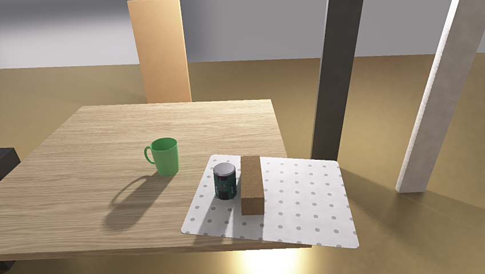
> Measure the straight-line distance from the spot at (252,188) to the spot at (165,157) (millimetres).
350 millimeters.
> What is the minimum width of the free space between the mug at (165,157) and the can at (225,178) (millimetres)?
188 millimeters.
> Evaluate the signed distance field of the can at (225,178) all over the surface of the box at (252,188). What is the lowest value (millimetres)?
16 millimeters.
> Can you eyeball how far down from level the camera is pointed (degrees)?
30°.
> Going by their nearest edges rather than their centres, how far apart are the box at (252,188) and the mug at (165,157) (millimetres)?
236 millimeters.
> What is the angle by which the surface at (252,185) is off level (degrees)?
0°.
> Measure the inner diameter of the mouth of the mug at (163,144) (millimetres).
96 millimeters.
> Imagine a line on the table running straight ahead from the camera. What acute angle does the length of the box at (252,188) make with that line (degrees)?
0°.
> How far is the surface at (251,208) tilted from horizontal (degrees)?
90°.
